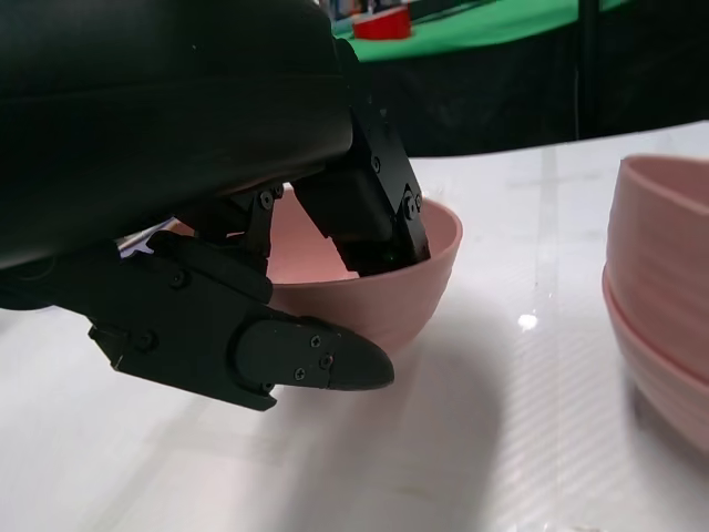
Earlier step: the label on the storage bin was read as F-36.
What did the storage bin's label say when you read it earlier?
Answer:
F-36
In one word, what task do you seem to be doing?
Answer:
Stacking
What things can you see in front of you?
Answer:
A black gripper holding a pink bowl, more pink bowls stacked on the right, a white tabletop, and a red object on a green surface behind.
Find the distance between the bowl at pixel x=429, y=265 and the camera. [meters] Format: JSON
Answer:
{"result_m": 0.145}
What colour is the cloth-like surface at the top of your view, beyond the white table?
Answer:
Green
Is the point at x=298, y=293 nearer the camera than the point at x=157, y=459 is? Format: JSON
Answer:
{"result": true}
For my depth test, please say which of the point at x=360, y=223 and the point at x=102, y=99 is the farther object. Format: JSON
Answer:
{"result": "point at x=360, y=223"}
